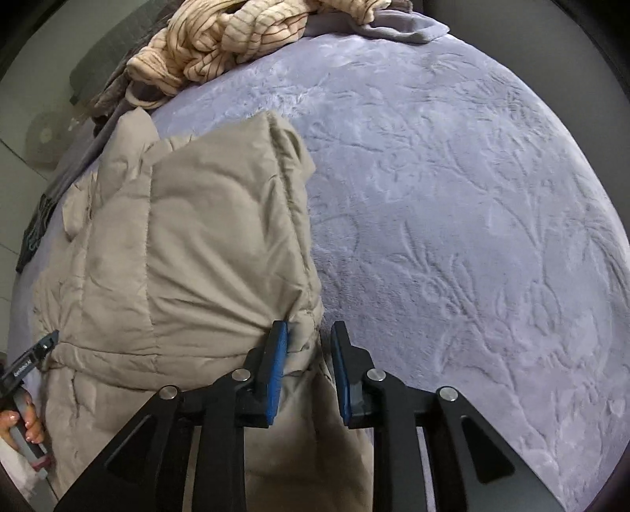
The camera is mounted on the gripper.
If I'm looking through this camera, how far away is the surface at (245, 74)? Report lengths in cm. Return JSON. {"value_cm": 29.0}
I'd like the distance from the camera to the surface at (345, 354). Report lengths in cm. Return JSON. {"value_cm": 9.2}
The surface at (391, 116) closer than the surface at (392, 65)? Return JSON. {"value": true}
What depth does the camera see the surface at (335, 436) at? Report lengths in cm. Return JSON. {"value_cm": 9.8}
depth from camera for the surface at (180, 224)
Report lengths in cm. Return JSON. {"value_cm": 12.9}
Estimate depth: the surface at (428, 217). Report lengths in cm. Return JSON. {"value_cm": 14.1}
